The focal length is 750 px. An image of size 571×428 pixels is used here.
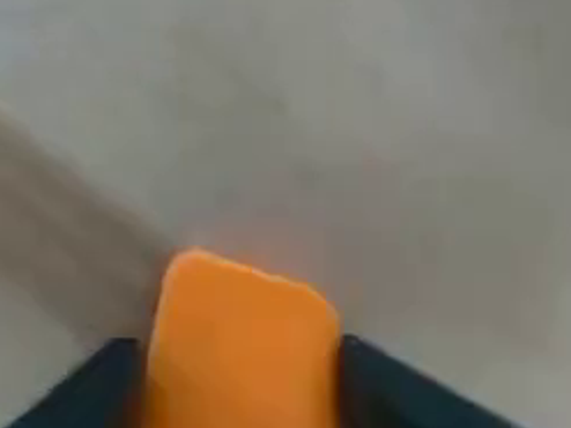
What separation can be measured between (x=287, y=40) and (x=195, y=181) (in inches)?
0.82

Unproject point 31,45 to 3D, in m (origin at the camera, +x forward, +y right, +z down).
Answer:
(0.090, -0.031, -0.021)

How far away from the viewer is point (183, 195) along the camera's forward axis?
0.318ft

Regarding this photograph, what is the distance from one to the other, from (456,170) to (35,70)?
5.5 cm

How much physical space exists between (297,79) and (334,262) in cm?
2.4

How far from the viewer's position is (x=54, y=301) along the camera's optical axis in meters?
0.10

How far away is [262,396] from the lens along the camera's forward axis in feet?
0.31

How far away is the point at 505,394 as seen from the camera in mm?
111

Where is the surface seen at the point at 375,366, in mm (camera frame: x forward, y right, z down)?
(97, 11, 19)

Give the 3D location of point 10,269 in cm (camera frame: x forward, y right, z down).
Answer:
(9.6, -3.6, 0.7)

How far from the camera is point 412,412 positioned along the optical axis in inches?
3.28

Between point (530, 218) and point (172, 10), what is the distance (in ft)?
0.18

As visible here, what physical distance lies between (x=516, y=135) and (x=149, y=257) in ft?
0.16

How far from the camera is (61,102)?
0.09 meters

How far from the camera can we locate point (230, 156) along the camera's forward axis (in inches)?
3.81

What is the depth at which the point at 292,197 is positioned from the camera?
0.326 feet

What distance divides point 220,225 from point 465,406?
0.04 meters

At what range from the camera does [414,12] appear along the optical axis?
0.316 feet
